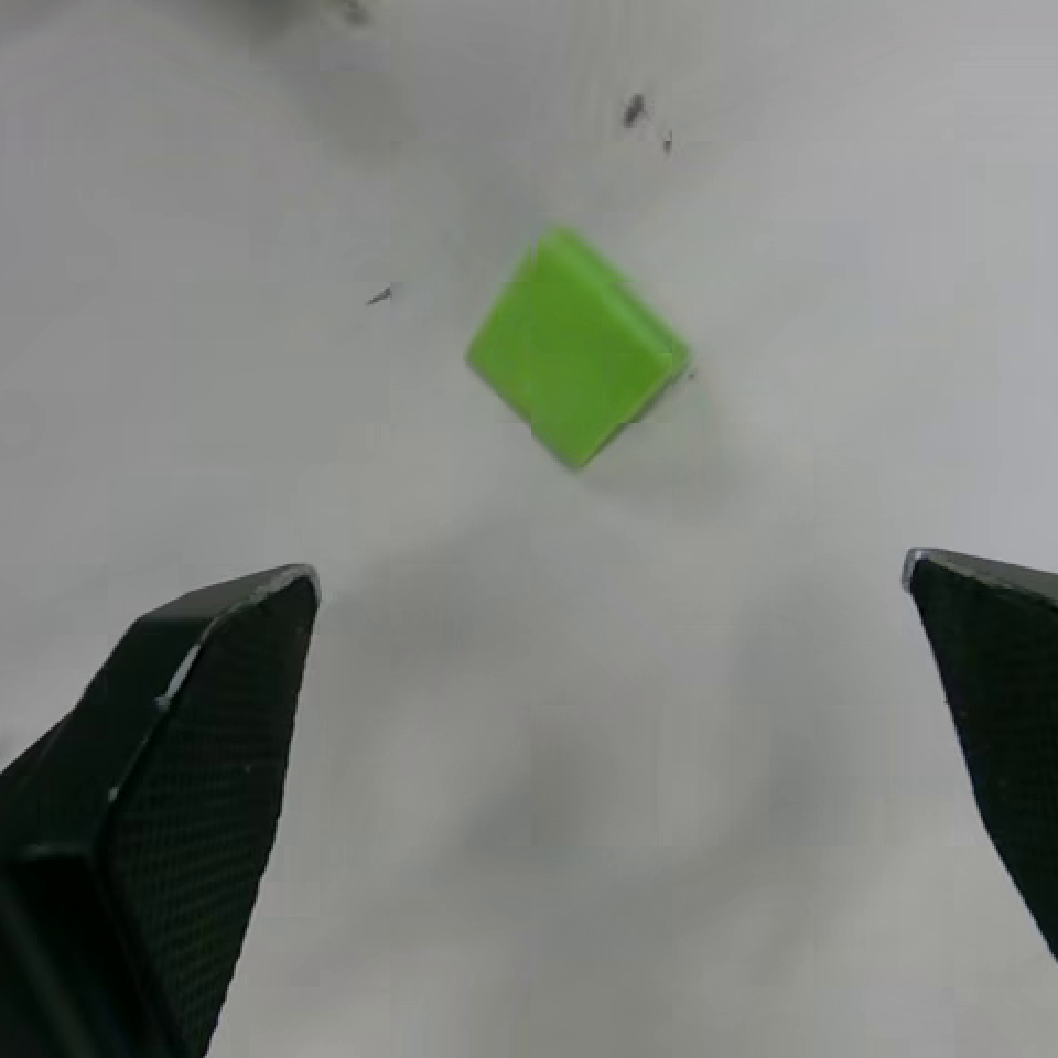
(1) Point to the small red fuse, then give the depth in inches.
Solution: I can't see the small red fuse here.
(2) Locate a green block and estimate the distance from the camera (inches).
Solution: x=576, y=347, 5.6 inches
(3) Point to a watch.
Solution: The camera can't see the watch from here.
